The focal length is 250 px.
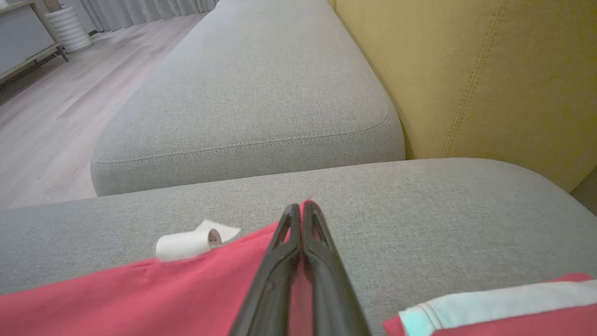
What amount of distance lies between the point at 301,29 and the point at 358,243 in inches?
25.85

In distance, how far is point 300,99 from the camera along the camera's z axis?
1.367ft

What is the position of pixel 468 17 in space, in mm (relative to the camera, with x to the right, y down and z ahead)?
(187, -165, 276)

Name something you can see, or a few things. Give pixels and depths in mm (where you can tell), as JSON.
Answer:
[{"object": "yellow backrest", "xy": [477, 67], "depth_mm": 288}, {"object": "low cabinet", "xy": [8, 36]}, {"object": "curled white label", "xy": [185, 244]}]

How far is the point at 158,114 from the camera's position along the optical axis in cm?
43.2

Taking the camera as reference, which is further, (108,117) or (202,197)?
(108,117)

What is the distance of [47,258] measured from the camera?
0.676 ft

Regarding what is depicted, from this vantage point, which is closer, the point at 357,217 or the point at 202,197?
the point at 357,217

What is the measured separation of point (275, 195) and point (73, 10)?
3.45 m

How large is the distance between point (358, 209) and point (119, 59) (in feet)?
8.41

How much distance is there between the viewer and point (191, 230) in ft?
0.70

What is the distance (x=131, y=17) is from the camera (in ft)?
9.91

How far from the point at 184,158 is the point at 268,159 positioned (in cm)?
13.0

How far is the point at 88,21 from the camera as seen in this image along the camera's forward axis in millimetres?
2966

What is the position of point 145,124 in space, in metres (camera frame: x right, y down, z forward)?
(-0.258, -0.073, 0.419)

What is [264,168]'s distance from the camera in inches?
14.97

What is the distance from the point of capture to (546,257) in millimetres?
168

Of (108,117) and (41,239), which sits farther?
(108,117)
